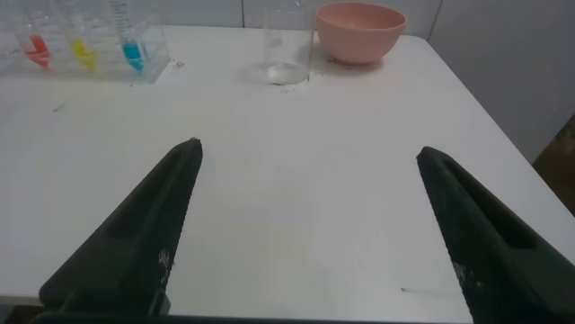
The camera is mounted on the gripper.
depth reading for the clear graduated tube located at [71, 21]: 402mm
